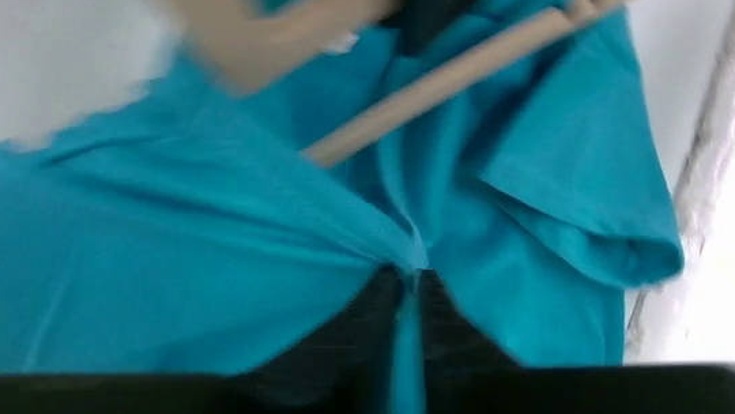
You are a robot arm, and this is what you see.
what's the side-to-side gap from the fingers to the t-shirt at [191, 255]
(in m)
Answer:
left by 0.083
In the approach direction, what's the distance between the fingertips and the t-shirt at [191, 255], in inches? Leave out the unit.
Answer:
1.4
